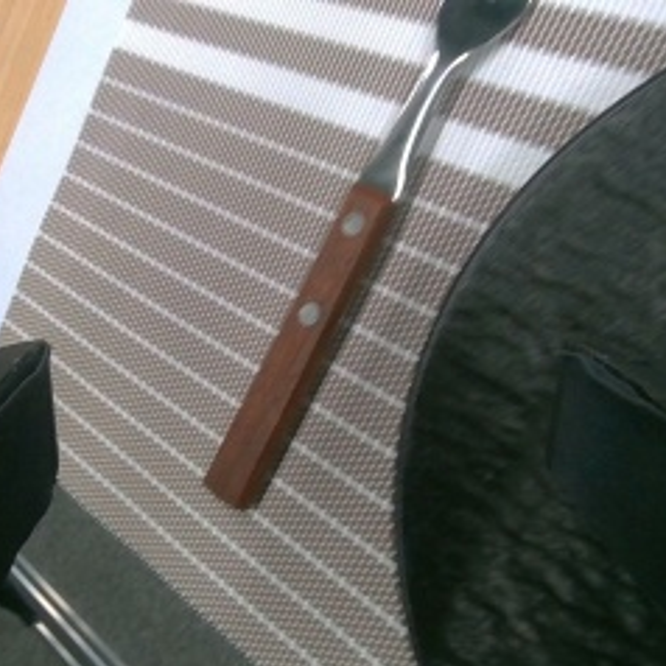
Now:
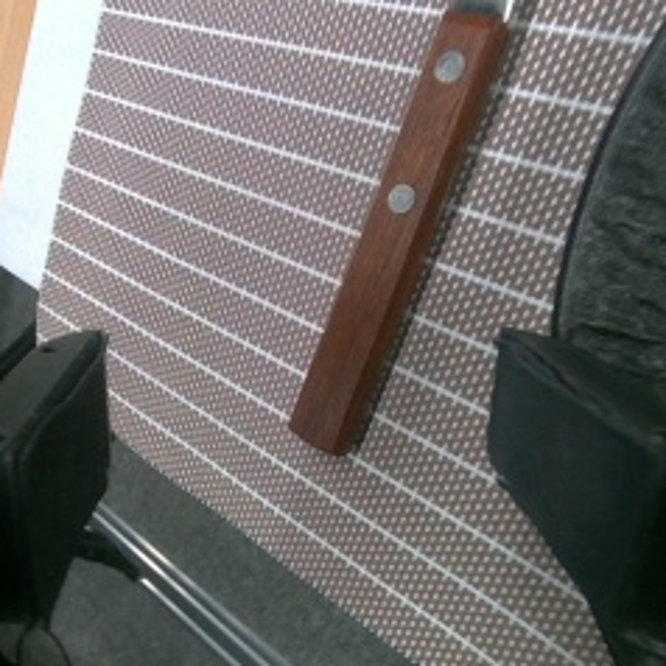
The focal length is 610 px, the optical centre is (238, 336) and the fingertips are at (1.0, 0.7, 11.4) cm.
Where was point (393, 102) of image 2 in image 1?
[313, 235]
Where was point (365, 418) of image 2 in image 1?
[265, 481]
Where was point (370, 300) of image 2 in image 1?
[279, 387]
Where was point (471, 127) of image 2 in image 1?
[366, 267]
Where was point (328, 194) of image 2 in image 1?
[257, 297]
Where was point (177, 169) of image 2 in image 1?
[136, 254]
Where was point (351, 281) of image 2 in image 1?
[265, 369]
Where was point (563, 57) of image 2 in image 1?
[434, 228]
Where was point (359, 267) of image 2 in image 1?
[273, 360]
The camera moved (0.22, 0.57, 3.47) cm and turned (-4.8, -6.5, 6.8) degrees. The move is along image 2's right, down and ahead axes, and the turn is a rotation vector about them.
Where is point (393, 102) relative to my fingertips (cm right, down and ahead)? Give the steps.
Match in image 1: (313, 235)
Lens distortion: small
With the camera's turn undone = (313, 235) rotated by (4.8, 6.5, -6.8) degrees = (370, 166)
Shift in y = 166 - 102 = 64 px
Pixels from centre = 166 - 336 = -170 px
Depth = (focal length · move down - pixels from centre · move ahead) / shift = (610 · 0.57 - (-170) · 3.47) / 64 = (347.7 - (-589.9)) / 64 = 937.6 / 64 = 14.7 cm
Right of the camera = (x - centre x) · depth / focal length = (393 - 238) · 14.7 / 610 = 3.7 cm
Down from the camera = (y - centre y) · depth / focal length = (102 - 336) · 14.7 / 610 = -5.6 cm
Offset = (right, down, depth) - fingertips = (3.7, -5.6, 14.7) - (1.0, 0.7, 11.4) = (2.7, -6.3, 3.3) cm
Between the fingers? no
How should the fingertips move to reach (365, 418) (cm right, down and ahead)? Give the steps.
Match in image 1: (265, 481)
Lens distortion: small
With the camera's turn undone = (265, 481) rotated by (4.8, 6.5, -6.8) degrees = (348, 421)
Shift in x = 348 - 365 = -17 px
Pixels from centre = 348 - 238 = 110 px
Depth = (focal length · move right - pixels from centre · move ahead) / shift = (610 · 0.22 - 110 · 3.47) / (-17) = (134.2 - 381.7) / (-17) = -247.5 / (-17) = 14.6 cm
Right of the camera = (x - centre x) · depth / focal length = (365 - 238) · 14.6 / 610 = 3.0 cm
Down from the camera = (y - centre y) · depth / focal length = (418 - 336) · 14.6 / 610 = 2.0 cm
Offset = (right, down, depth) - fingertips = (3.0, 2.0, 14.6) - (1.0, 0.7, 11.4) = (2.0, 1.3, 3.2) cm
Between the fingers? no
